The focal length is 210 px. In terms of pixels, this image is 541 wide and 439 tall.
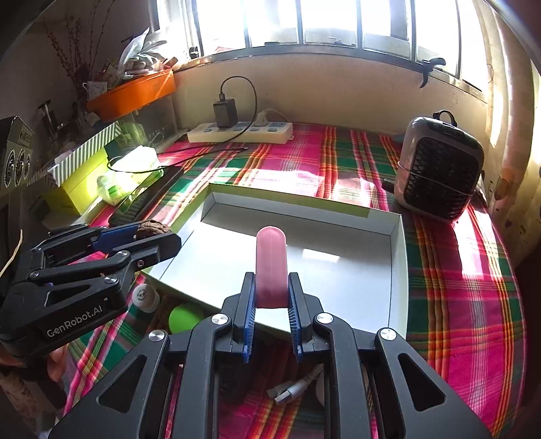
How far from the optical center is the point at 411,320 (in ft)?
0.49

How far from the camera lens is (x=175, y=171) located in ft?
1.14

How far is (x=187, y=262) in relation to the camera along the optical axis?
22.0cm

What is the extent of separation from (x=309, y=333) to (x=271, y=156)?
1.134 ft

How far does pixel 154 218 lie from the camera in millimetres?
284

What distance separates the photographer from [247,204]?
26.8cm

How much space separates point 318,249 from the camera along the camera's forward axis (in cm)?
21.9

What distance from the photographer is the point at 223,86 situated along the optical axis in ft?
1.53

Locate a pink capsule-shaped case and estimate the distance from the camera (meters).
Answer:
(271, 263), 0.113 meters

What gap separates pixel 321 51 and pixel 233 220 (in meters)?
0.44

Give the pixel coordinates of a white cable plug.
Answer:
(287, 393)

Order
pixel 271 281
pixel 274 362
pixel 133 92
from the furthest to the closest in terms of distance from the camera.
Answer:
1. pixel 133 92
2. pixel 274 362
3. pixel 271 281

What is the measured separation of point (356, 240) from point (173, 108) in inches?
25.54

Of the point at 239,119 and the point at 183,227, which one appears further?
the point at 239,119

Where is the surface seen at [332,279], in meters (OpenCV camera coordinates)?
(0.063, 0.051, 0.193)

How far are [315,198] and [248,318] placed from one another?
0.567 ft

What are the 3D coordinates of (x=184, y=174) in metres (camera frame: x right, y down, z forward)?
(-0.158, -0.097, 0.358)

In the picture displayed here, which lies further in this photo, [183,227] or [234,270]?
[183,227]

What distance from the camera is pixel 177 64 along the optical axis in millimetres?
415
